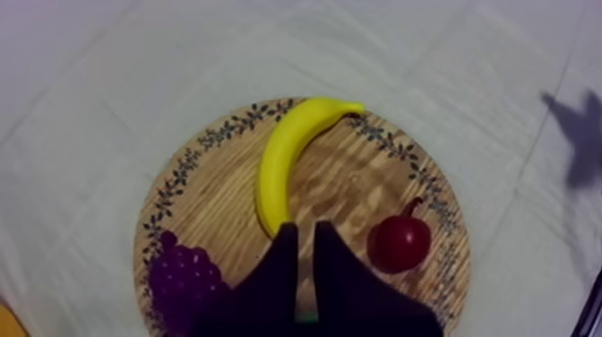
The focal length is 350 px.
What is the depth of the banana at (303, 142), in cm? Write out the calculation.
Actual size ≈ 13.1 cm
Opposite edges: (258, 211), (333, 98)
Size in pixels = √((333 - 258)² + (211 - 98)²) = 136 px
Distance = focal length · actual size / size in pixels = 350 · 13.1 / 136 = 33.7 cm
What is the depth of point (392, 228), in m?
0.282
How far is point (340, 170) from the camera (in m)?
0.337
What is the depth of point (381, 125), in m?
0.341
